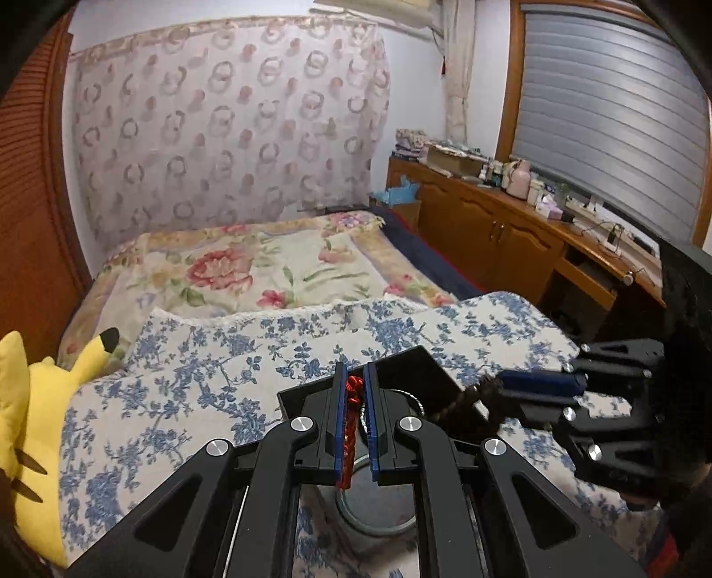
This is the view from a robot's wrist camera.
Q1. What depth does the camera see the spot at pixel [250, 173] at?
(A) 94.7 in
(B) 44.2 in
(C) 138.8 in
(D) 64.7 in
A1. (D)

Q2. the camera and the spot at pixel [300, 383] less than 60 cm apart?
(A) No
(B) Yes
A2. (B)

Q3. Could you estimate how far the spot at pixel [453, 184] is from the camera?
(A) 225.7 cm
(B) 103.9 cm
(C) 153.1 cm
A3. (C)

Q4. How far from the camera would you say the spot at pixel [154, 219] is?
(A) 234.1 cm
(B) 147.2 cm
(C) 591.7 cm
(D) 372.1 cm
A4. (B)

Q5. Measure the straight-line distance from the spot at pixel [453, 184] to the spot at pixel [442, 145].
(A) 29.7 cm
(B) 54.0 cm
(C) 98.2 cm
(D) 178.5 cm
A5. (A)

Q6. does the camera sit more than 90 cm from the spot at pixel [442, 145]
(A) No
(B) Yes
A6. (B)

